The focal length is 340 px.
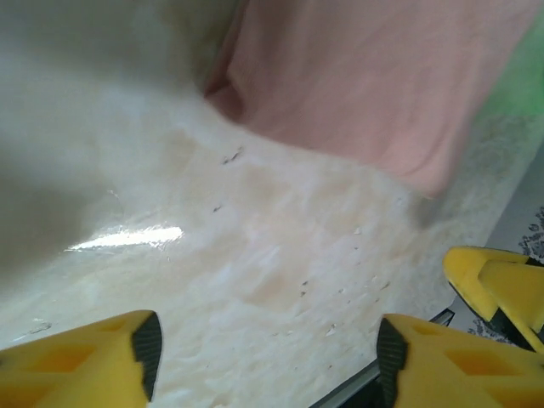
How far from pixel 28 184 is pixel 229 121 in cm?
6.4

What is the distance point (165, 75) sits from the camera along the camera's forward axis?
0.097 meters

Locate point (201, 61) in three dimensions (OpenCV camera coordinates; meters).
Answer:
(-0.020, -0.045, 0.103)

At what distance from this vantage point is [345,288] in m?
0.254

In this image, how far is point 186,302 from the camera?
144 mm

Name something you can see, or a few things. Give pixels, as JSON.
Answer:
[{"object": "pink shirt", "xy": [374, 85]}]

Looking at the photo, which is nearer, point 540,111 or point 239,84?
point 239,84

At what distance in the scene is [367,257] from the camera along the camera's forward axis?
10.08 inches

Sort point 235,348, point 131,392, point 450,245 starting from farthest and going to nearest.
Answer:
point 450,245 > point 235,348 > point 131,392

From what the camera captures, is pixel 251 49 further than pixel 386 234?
No

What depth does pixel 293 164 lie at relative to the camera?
152 mm

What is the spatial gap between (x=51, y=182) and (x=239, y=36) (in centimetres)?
6.8

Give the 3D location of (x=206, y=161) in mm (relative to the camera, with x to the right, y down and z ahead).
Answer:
(-22, -16, 120)

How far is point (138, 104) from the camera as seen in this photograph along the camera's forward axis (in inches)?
3.77

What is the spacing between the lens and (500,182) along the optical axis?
1.488 feet

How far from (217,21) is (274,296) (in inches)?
5.53

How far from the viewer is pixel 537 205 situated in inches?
23.24

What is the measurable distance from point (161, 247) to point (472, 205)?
0.403 meters
